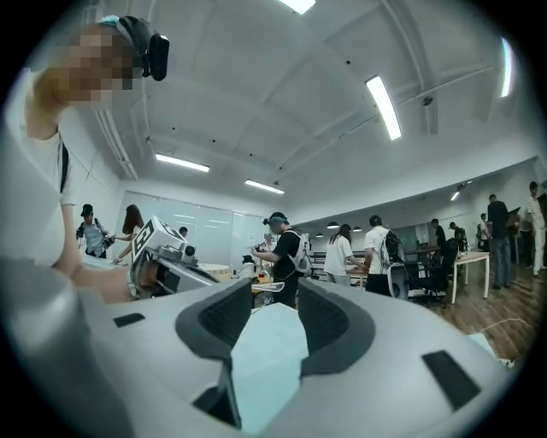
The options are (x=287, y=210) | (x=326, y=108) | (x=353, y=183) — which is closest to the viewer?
(x=326, y=108)

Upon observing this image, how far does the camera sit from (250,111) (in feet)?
7.27

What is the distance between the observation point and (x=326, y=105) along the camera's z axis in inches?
78.05

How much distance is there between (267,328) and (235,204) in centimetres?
411.0

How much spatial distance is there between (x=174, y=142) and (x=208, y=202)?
79.35 inches

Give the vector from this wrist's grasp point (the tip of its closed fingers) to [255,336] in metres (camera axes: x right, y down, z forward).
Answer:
(-0.078, 0.510, 0.371)

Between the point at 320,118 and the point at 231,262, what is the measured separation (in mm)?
4487

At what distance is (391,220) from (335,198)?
3.21 metres

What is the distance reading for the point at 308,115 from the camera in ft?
7.41

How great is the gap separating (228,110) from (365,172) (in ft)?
11.73

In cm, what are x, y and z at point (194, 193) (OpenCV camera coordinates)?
(-246.2, -74.0, 365.1)

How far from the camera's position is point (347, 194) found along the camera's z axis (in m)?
3.31

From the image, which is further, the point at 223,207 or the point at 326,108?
the point at 223,207

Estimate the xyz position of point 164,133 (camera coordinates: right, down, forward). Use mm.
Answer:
(-2744, -2113, 2342)

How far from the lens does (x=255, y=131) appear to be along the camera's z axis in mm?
2697

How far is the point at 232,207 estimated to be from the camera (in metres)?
4.25

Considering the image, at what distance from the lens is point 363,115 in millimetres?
1956

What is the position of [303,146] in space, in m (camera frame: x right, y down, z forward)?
(0.811, -1.864, 3.111)

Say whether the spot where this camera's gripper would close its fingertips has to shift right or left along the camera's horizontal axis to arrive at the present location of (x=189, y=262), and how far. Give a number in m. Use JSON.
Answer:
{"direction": "left", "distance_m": 0.138}

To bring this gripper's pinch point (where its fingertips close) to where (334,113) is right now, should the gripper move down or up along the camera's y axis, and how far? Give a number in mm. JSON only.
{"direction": "up", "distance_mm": 2224}

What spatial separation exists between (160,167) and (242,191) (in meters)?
2.85

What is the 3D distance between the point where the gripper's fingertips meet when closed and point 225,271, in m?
2.66

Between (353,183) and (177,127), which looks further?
(353,183)

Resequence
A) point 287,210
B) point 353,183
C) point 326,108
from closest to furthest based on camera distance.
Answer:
point 326,108 < point 353,183 < point 287,210

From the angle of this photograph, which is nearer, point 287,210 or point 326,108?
point 326,108

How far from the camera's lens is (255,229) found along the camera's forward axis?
450.3 centimetres

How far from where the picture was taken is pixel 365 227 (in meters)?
4.95
